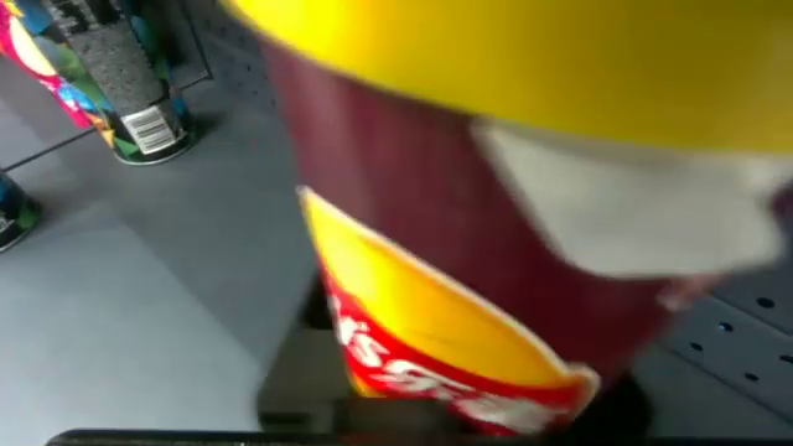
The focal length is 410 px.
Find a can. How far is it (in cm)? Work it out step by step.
Pixel: (94, 39)
Edge pixels: (72, 92), (154, 35)
Span in the image = √((154 − 72)² + (92 − 35)²) = 100 px
Physical span ≈ 6.5 cm
Depth = focal length × physical span / span in the image = 410 × 6.5 / 100 = 26.6 cm
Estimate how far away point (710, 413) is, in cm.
20.5
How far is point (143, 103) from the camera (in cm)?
28.6
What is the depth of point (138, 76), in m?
0.274
